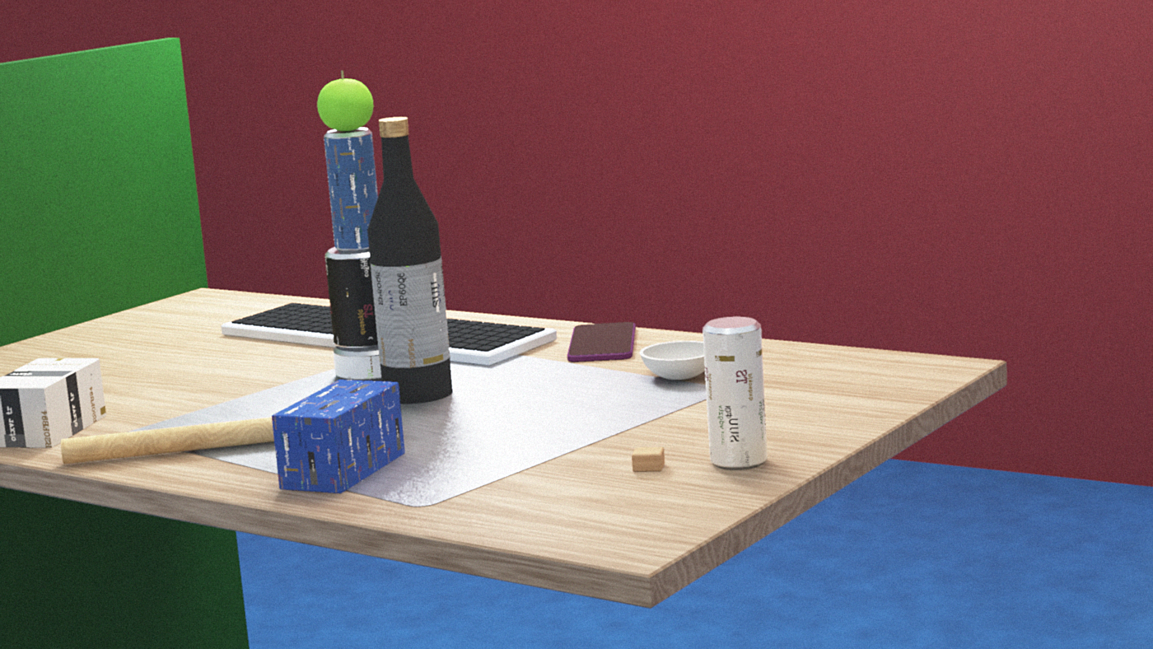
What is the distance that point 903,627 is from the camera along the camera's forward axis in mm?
3445

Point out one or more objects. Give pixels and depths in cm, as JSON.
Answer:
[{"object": "bowl", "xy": [674, 359], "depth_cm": 210.0}, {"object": "can", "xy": [735, 393], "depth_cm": 178.3}]

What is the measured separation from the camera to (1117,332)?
13.270 feet

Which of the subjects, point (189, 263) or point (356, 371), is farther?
point (189, 263)

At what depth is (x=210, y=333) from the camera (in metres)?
2.517

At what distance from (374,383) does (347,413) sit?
0.314 feet

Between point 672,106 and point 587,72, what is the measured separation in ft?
0.768

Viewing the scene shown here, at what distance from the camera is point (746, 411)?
5.866 ft

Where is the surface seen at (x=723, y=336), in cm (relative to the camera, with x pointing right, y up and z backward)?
(13.2, -1.1, -177.3)

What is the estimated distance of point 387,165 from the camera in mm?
2074

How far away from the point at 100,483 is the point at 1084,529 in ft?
8.015

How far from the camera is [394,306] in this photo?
2.085 meters

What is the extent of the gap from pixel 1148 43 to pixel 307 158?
2.188 metres

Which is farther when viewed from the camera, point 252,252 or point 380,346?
point 252,252

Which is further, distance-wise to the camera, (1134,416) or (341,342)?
(1134,416)

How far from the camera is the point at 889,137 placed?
4.213 metres

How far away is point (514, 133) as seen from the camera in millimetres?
4724

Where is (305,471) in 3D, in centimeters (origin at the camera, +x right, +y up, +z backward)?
(-25.1, -13.6, -182.4)
